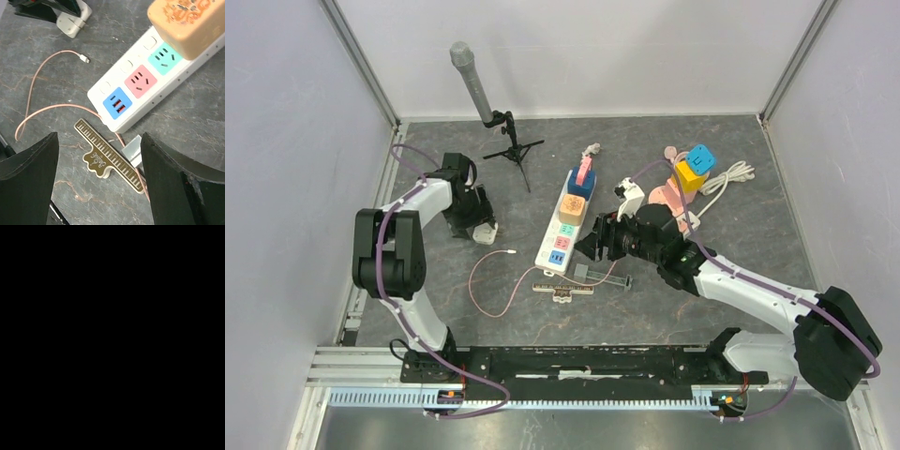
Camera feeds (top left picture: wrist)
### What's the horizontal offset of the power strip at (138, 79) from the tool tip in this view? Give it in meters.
Right: 0.050 m.

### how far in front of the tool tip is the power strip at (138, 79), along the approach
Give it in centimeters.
Around 11.7 cm.

